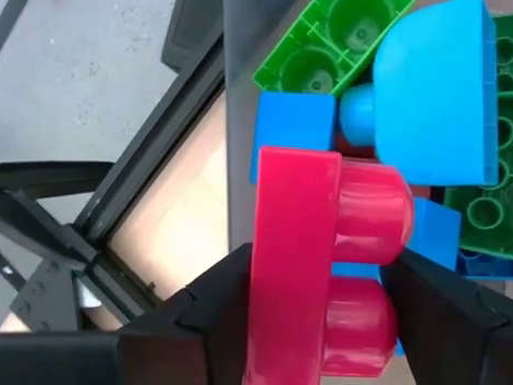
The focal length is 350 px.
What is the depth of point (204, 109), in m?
0.218
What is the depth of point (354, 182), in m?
0.081
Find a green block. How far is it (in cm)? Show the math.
Location: (320, 56)
Opposite edges: (302, 13), (367, 64)
Apparent size = √((367 - 302)² + (64 - 13)²) = 83 px
Physical size ≈ 3.3 cm
Depth = focal length × physical size / apparent size = 350 × 3.3 / 83 = 13.9 cm
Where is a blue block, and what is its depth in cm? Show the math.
Location: (294, 113)
Opposite edges: (254, 134), (331, 143)
Apparent size = √((331 - 254)² + (143 - 134)²) = 78 px
Physical size ≈ 3.1 cm
Depth = focal length × physical size / apparent size = 350 × 3.1 / 78 = 13.9 cm
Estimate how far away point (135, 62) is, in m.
1.157
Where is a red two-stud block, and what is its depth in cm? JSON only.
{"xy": [336, 204], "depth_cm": 7.7}
